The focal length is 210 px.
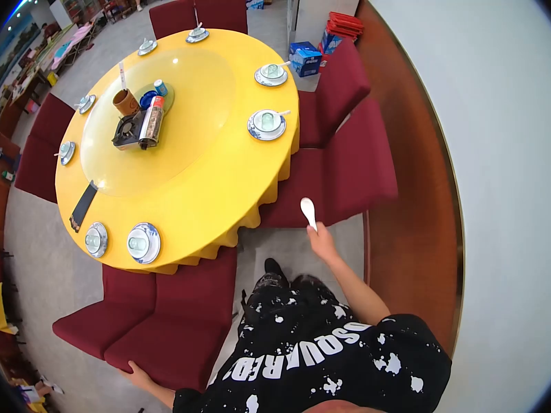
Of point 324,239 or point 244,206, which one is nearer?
point 324,239

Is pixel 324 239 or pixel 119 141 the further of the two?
pixel 119 141

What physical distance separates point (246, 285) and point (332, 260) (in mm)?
1060

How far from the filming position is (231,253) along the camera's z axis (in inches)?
39.88

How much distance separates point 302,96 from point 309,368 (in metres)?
1.437

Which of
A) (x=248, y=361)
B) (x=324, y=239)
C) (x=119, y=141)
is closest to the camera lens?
(x=248, y=361)

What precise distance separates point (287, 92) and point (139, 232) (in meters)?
0.893

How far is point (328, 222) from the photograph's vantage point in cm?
106.3

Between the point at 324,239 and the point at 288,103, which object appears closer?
the point at 324,239

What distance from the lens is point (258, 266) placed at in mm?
1464

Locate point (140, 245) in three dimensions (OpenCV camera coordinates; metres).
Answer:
(-0.526, 0.151, 0.699)

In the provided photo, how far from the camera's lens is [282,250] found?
148.6 centimetres

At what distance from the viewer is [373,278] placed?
1298 millimetres

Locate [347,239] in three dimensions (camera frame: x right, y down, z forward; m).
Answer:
(0.562, 0.261, 1.597)

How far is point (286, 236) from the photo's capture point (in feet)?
4.908

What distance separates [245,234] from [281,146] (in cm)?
81.9

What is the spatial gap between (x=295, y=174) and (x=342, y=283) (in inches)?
28.01

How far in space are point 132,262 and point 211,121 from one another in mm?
689

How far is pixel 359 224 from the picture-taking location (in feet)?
5.184

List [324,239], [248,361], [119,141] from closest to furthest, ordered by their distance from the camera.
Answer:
[248,361] → [324,239] → [119,141]

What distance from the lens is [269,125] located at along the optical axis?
823 millimetres

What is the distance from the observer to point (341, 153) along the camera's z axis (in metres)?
0.839

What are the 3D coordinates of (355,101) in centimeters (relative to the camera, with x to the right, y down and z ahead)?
(35.1, -46.2, 80.5)
